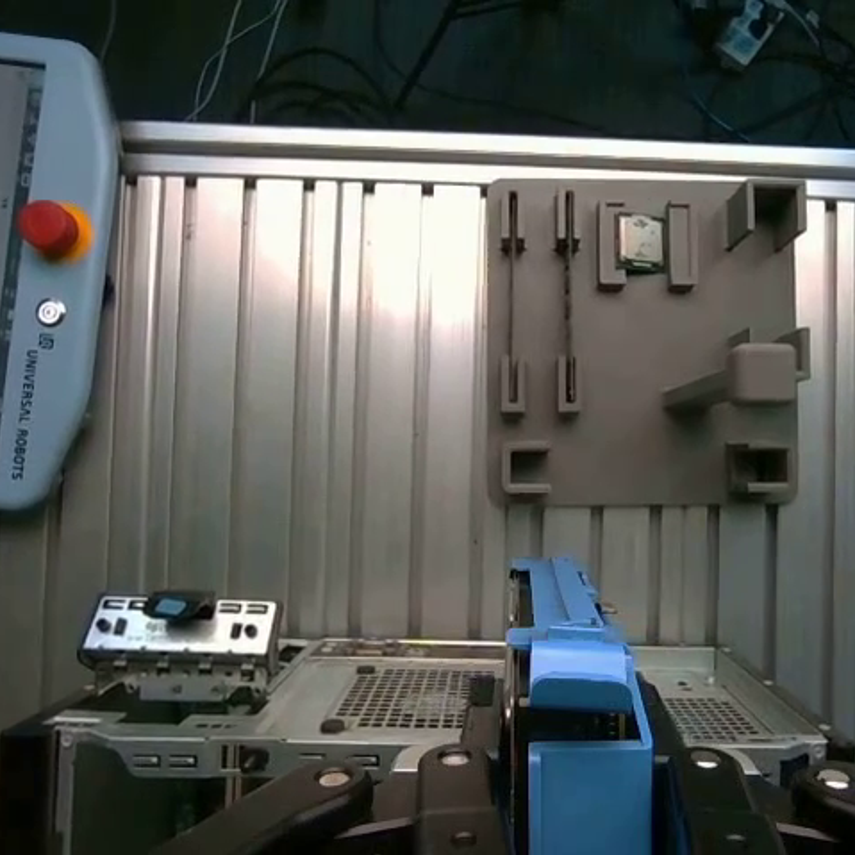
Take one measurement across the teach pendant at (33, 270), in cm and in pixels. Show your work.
Actual size: about 29.1 cm
Opposite edges: (33, 36), (33, 504)
Size in pixels = 504 - 36 = 468 px
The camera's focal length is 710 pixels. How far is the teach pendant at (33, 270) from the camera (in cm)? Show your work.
Distance from the camera = focal length * actual size / size in pixels = 710 * 29.1 / 468 = 44.1 cm
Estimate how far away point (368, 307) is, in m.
0.473
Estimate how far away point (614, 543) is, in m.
0.471
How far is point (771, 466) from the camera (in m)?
0.445
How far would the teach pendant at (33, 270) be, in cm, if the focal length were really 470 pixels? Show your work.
Distance from the camera = focal length * actual size / size in pixels = 470 * 29.1 / 468 = 29.2 cm
